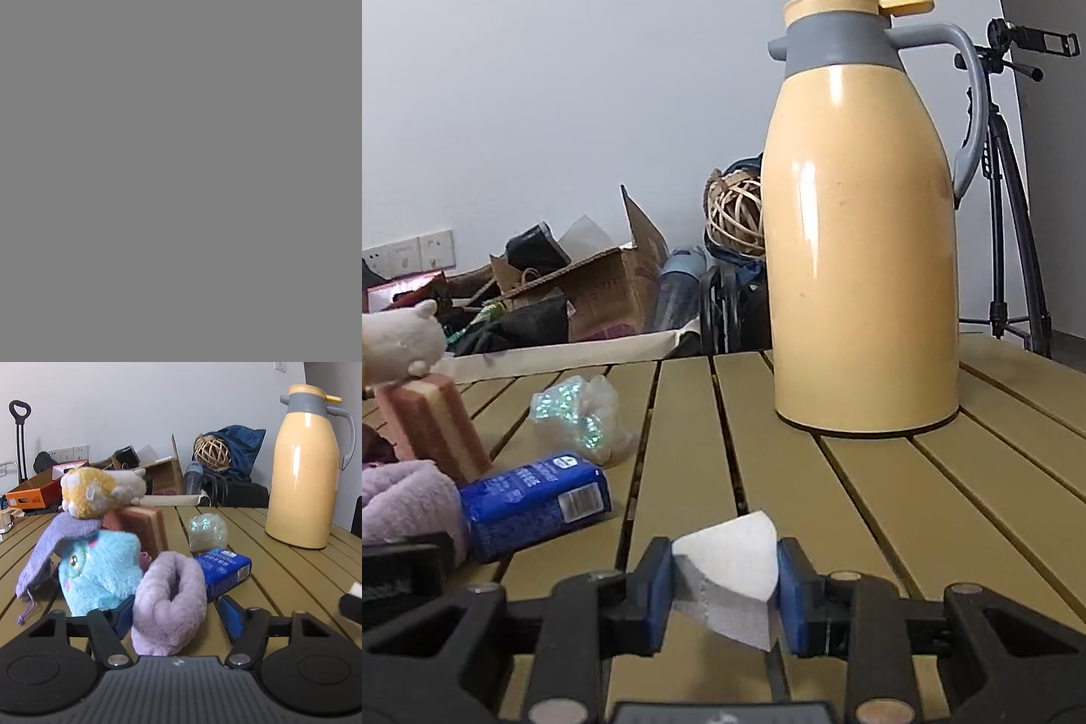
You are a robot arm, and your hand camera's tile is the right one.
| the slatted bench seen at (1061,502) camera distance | 24.3 cm |
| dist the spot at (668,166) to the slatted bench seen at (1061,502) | 108.9 cm |
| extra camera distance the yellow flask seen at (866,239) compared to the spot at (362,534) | 15.6 cm |
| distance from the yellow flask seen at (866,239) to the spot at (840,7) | 17.3 cm |
